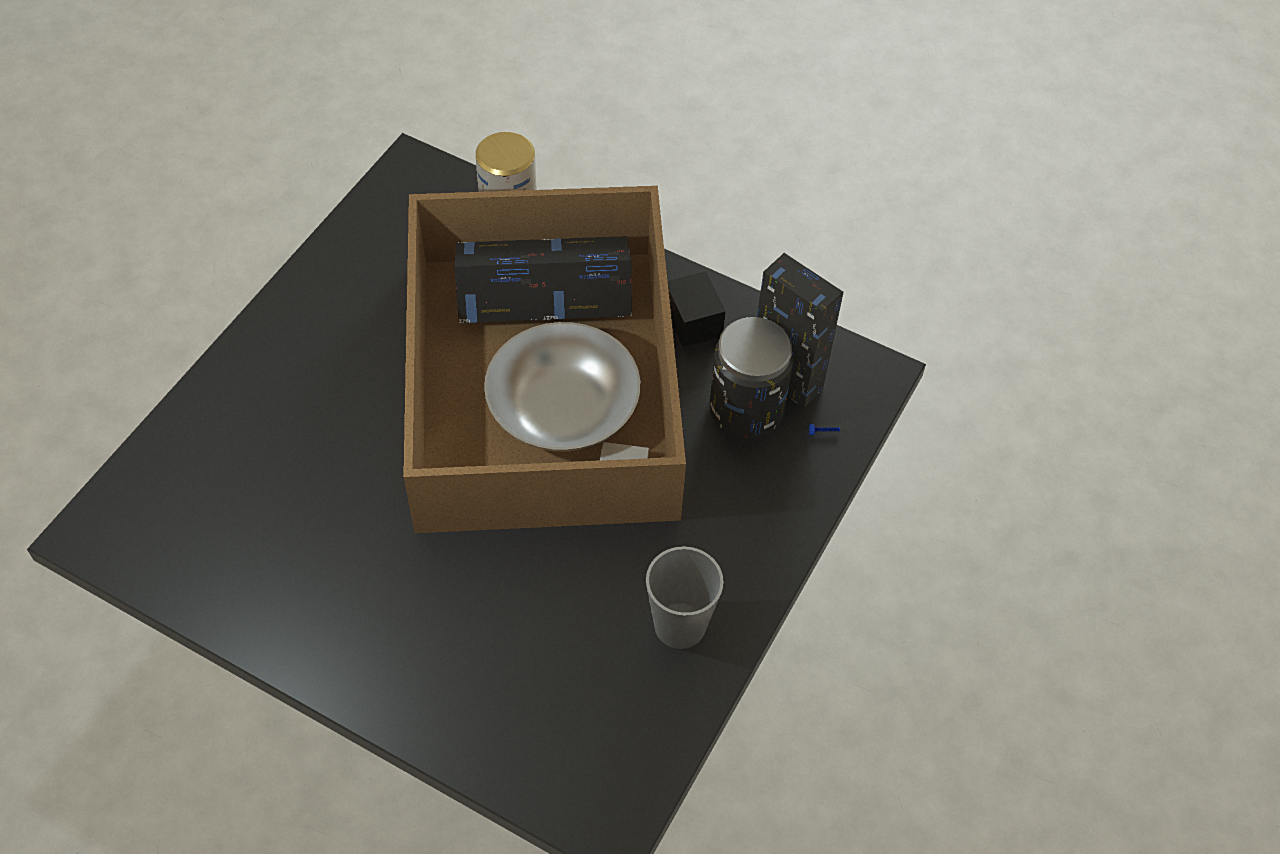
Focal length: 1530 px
Prompt: Please report the distance between the lens and the spot at [663, 492]. (in meters) Number only.
Response: 1.68

Prompt: Give me the range from the camera to the spot at [325, 764]. (in meters) Number only.
Response: 2.48

Prompt: What's the range from the camera to the box at [802, 321], in meters? Number only.
Response: 1.71

Prompt: Between the spot at [702, 132] and the bowl at [562, 386], which is nearer the lens?
Response: bowl at [562, 386]

Prompt: What is the distance between the camera and the spot at [409, 377], in meters? Number only.
Response: 1.69

Prompt: Estimate depth: the jar at [751, 377]. (in meters) Number only.
Response: 1.70

Prompt: Length of the straight line joining the bowl at [562, 386] and the jar at [751, 377], in meters? Number only.
Response: 0.25

